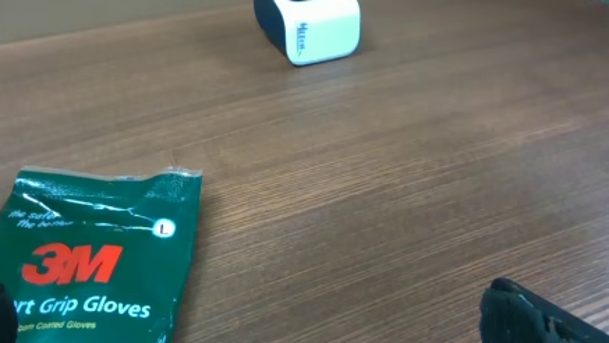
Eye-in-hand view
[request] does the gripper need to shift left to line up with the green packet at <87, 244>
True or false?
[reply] True
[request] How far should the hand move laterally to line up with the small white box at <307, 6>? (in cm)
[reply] To be in line with the small white box at <307, 6>, the fingertips should slide 5.6 cm to the right.
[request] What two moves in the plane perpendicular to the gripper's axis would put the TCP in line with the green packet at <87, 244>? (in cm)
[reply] The in-plane displacement from the gripper axis to the green packet at <87, 244> amounts to 10.2 cm to the left and 10.6 cm down.
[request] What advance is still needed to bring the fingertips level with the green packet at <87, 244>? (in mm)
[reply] The fingertips would come level with the green packet at <87, 244> after a forward move of 153 mm.
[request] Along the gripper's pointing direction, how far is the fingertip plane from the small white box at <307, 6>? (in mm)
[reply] The gripper's remaining advance to be level with the small white box at <307, 6> is 407 mm.
